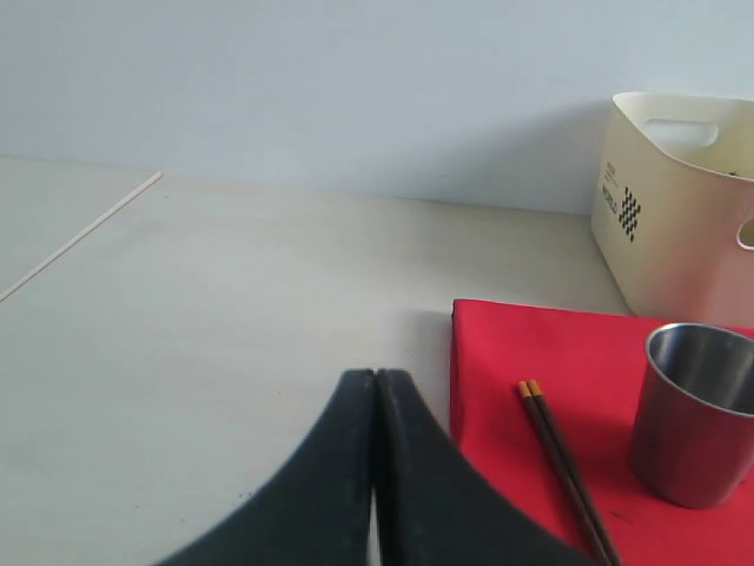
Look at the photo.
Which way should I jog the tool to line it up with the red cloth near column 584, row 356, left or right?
Right

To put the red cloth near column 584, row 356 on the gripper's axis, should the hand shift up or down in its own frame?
Down

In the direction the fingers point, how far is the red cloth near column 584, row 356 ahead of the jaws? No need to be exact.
About 28 cm

